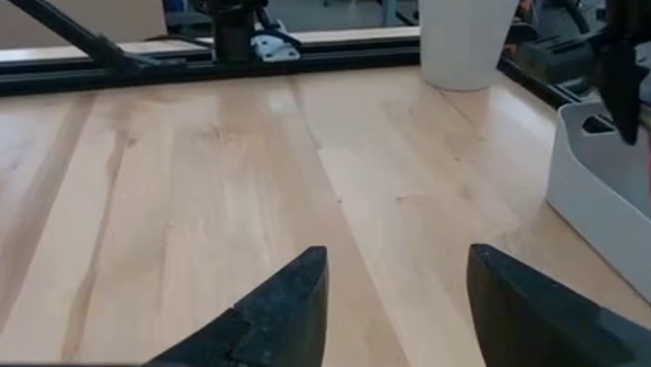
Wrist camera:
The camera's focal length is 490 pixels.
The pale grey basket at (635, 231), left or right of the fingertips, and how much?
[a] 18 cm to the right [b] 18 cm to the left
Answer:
a
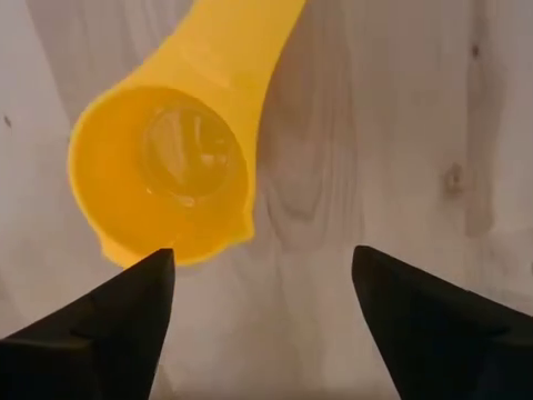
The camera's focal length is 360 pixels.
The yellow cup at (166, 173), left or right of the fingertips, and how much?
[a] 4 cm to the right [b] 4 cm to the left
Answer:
b
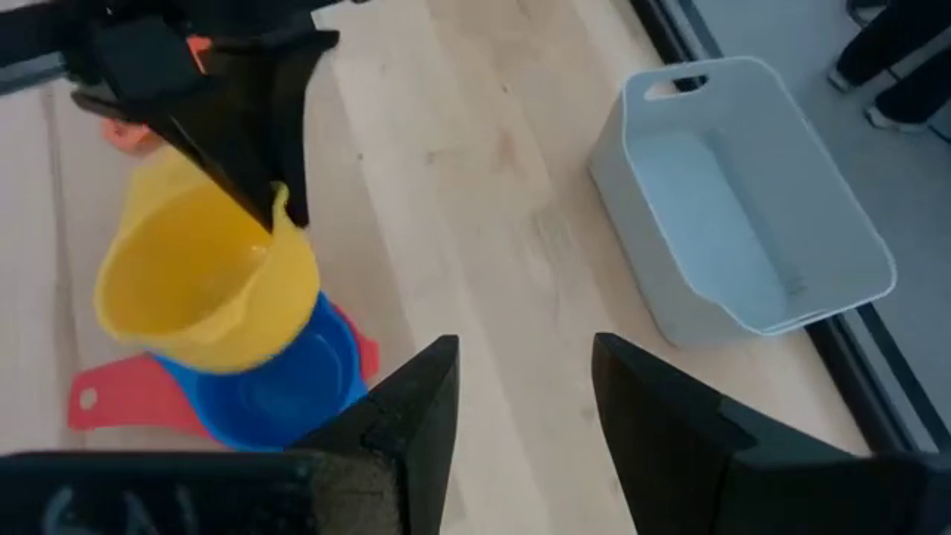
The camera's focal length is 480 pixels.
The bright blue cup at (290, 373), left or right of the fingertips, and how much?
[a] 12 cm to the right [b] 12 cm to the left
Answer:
b
